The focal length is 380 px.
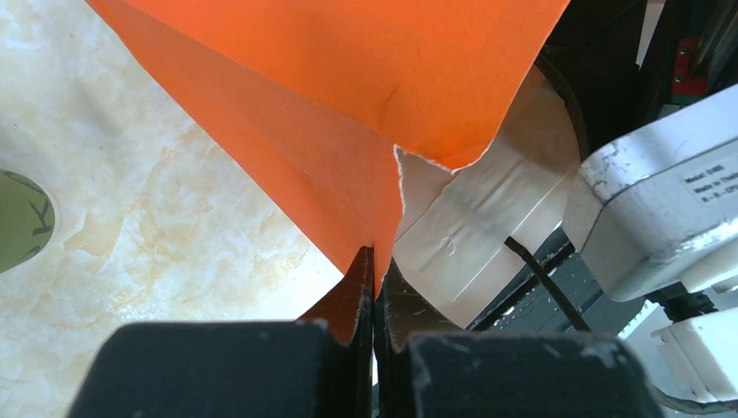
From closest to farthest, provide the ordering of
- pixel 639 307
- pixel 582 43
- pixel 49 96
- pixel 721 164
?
pixel 721 164, pixel 582 43, pixel 49 96, pixel 639 307

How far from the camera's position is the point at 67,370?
275mm

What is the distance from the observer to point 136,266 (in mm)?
285

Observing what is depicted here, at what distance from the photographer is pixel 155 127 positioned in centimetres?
28.6

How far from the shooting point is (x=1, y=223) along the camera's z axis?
191 mm

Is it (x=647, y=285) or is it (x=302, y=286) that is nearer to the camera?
(x=647, y=285)

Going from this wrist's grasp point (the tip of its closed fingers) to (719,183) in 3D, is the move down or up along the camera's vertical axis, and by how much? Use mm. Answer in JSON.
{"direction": "up", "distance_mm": 24}

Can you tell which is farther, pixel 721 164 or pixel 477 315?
pixel 477 315

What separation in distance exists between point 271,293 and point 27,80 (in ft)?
0.758

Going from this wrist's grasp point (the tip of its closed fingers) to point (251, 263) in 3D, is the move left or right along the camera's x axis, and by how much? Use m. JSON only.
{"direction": "left", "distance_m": 0.103}

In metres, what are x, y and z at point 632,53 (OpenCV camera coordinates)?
(0.108, -0.066, 0.157)

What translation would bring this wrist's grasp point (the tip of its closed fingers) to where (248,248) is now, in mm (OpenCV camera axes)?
(-104, 13, 161)

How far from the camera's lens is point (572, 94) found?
0.156 m

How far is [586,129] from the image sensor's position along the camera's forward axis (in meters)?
0.149

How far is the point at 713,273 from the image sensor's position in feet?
0.240

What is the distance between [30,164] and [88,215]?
0.165 ft

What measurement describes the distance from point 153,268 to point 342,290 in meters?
0.251

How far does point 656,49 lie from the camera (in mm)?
123

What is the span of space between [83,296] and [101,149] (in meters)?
0.110

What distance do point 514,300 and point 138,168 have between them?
363mm

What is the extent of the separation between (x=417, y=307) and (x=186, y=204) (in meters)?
0.262

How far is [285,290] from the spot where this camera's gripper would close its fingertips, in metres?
0.193

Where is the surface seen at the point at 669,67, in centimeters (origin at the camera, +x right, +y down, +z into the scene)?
(9.3, -4.4, 11.7)

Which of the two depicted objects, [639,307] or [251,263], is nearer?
[251,263]

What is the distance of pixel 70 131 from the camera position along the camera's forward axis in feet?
0.885

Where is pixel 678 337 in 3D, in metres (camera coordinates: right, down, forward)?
(0.076, 0.032, 0.094)

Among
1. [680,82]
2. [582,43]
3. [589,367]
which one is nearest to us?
[589,367]
